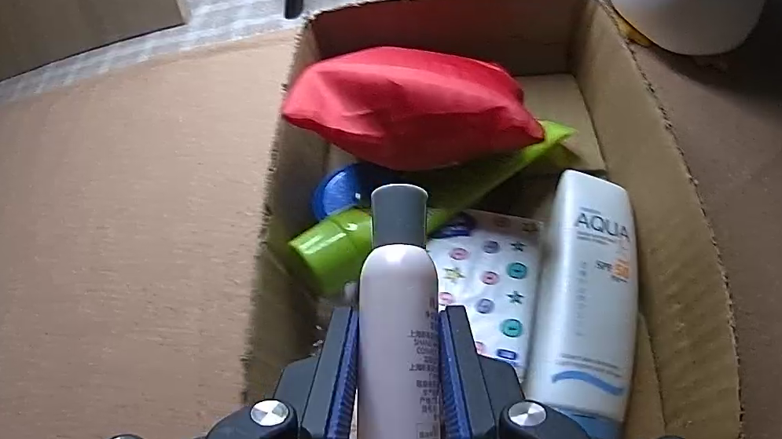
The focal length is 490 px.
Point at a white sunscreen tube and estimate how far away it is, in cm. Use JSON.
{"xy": [580, 369], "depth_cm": 16.3}
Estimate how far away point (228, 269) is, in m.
0.252
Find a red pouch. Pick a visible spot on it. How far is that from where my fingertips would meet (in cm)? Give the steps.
Where the fingertips would meet: at (402, 329), depth ~ 12.9 cm
Red pouch: at (405, 110), depth ~ 18.9 cm
Forward = object depth - fingertip depth = 18.9 - 12.9 = 6.0 cm
Right of the fingertips ~ 0.2 cm
Down from the fingertips ~ -7.0 cm
Straight-line distance = sqrt(forward**2 + right**2 + down**2) = sqrt(6.0**2 + 0.2**2 + (-7.0)**2) = 9.2 cm
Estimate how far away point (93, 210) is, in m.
0.291
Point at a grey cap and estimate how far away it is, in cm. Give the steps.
Location: (396, 202)
Opposite edges: (372, 215), (426, 215)
Apparent size = 426 - 372 = 54 px
Actual size ~ 1.4 cm
Distance from the camera = focal length * actual size / apparent size = 490 * 1.4 / 54 = 12.7 cm
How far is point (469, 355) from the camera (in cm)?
9.5
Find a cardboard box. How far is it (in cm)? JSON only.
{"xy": [558, 39], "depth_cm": 27.5}
